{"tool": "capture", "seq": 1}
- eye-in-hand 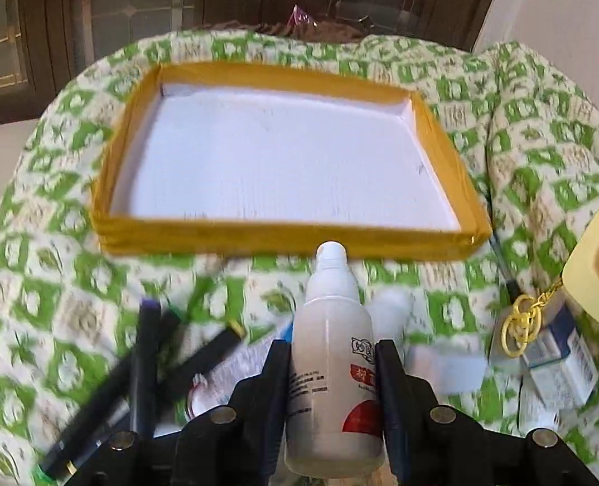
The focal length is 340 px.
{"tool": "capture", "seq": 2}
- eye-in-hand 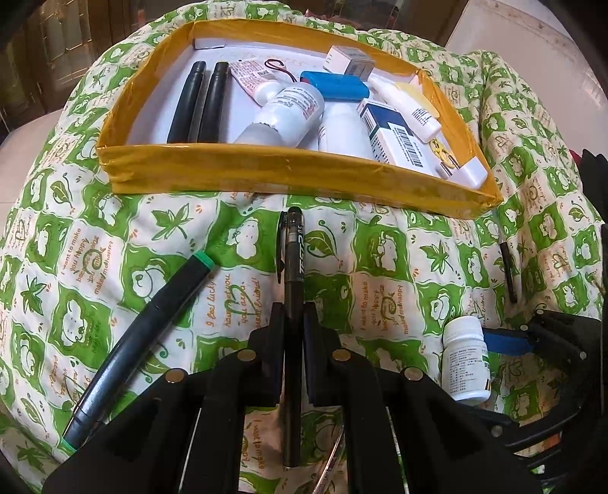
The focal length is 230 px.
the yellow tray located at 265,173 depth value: 5 inches
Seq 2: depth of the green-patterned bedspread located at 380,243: 6 inches
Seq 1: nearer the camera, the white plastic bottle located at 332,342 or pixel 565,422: the white plastic bottle located at 332,342
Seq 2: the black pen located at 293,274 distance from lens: 5 inches
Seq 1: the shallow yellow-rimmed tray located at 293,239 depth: 9 inches
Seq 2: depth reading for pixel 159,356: 4 inches
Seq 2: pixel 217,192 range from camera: 5 inches
